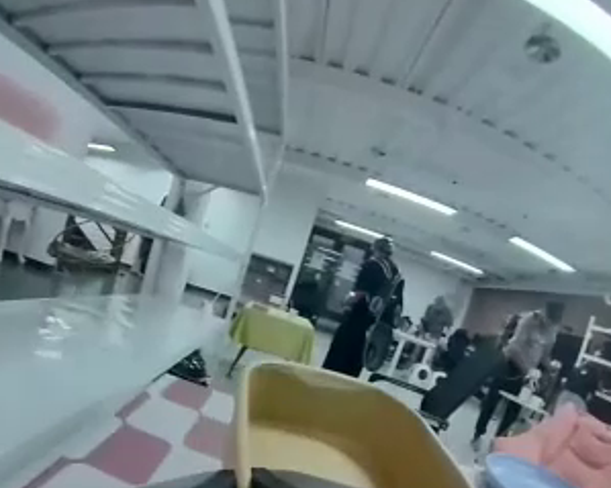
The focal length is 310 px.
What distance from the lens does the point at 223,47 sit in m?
0.63

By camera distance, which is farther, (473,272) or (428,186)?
(473,272)

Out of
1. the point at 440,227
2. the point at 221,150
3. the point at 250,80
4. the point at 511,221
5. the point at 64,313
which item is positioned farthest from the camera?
the point at 440,227

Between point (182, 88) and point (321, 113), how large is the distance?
2.92m

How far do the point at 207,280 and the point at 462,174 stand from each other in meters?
4.03

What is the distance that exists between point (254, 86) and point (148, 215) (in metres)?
1.27

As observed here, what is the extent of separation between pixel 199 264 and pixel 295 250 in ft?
5.32

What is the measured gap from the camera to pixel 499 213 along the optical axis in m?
4.39

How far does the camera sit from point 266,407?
0.460 ft

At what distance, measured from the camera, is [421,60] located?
239.0 centimetres

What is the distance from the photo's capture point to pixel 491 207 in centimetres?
432.9

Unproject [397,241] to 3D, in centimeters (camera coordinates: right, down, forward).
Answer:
(153.7, -6.2, 529.6)

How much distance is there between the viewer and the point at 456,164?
12.157 ft

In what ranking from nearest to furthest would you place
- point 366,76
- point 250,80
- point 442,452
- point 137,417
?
point 442,452 < point 137,417 < point 250,80 < point 366,76

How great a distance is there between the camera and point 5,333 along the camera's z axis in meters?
0.49

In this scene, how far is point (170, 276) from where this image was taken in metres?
1.93

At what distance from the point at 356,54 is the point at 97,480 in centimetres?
304.0

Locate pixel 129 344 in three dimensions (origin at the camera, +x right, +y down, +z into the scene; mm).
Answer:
(-515, 280, 775)

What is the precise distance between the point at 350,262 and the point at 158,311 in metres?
4.16

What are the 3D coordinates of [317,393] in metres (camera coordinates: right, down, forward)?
(0.009, 0.078, 0.151)

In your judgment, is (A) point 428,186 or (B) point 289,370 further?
(A) point 428,186

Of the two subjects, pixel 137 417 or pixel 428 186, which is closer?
pixel 137 417

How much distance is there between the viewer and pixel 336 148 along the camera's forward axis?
4.34 metres
